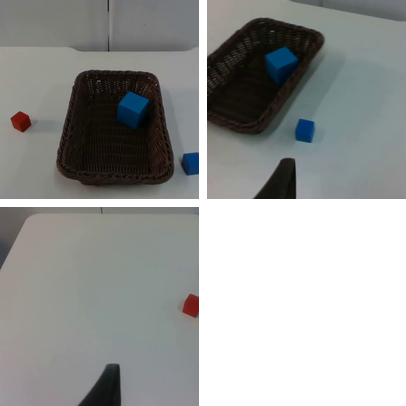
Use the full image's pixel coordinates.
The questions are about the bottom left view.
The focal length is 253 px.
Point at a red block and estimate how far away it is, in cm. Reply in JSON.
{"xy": [193, 305], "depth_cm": 47.8}
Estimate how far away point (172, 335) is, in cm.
47.2
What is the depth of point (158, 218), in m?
0.725
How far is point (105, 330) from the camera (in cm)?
48.2
